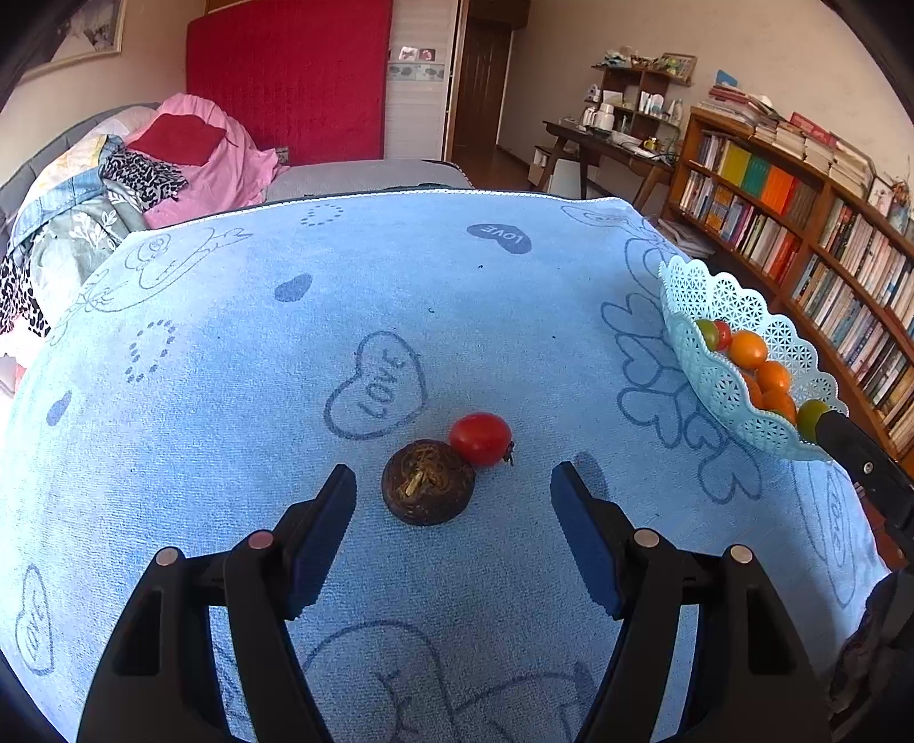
closer to camera: the small red tomato @ (480, 437) or the light blue cloth @ (227, 359)? -> small red tomato
What would you say the width of the dark brown round fruit @ (427, 480) is? (in millimeters) Just the number. -> 37
Can the hand, opened 10 millimetres, get around the small red tomato @ (480, 437)? (yes/no) -> no
Tell me the distance from the camera to the basket @ (693, 295). (in millimeters) Just the number. -> 262
